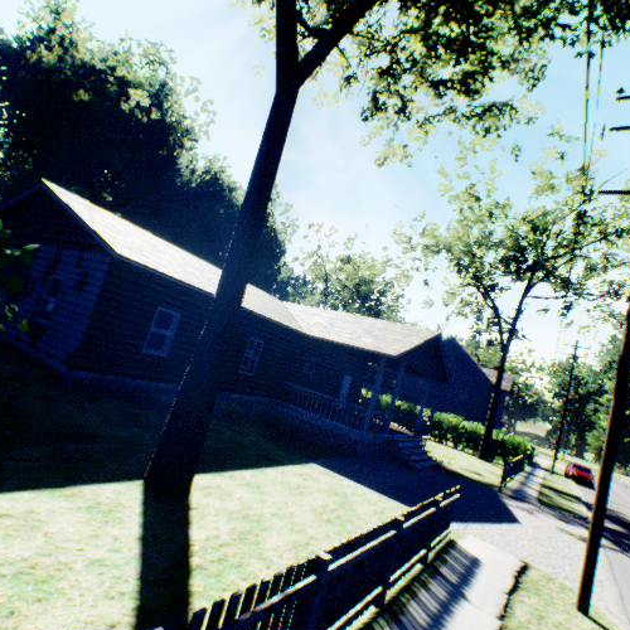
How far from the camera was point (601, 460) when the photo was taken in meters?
8.59

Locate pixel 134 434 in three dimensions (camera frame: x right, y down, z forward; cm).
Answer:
(-479, 313, 1048)

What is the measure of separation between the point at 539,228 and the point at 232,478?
96.7ft

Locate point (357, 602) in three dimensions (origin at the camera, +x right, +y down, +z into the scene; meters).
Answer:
(0.53, 3.76, 5.45)

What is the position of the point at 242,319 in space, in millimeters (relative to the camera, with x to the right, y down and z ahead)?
(-3085, 176, 16751)

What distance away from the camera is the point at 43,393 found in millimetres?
10070

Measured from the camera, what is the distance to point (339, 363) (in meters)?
24.9

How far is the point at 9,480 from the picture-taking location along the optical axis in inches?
246

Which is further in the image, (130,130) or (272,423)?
(130,130)

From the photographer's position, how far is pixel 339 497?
11.0 metres

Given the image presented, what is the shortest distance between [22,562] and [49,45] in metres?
48.6

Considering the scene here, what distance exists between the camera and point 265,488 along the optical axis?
9.79 m

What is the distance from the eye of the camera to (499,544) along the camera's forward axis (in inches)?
434

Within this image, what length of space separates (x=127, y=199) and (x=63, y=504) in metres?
47.3

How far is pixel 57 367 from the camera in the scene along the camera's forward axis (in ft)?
36.8

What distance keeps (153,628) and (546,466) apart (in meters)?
49.9

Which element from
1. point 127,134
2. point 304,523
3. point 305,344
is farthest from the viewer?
point 127,134

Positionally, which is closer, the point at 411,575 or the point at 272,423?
the point at 411,575

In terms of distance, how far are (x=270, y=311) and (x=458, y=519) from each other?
10419mm

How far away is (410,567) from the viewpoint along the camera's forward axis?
740cm

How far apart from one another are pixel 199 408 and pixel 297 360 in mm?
13063

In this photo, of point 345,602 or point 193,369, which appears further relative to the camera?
point 193,369

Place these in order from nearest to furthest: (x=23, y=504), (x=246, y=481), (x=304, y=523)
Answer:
1. (x=23, y=504)
2. (x=304, y=523)
3. (x=246, y=481)
